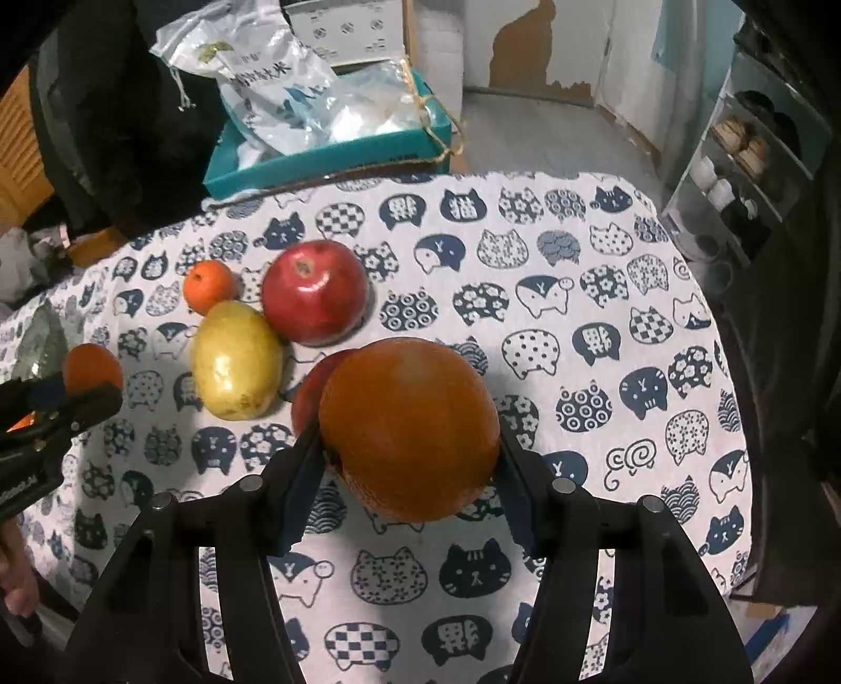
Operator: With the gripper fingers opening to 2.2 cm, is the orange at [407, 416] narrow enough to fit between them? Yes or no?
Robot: no
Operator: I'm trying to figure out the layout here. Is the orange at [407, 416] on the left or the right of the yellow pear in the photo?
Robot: right
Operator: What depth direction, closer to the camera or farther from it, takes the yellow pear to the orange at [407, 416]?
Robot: closer
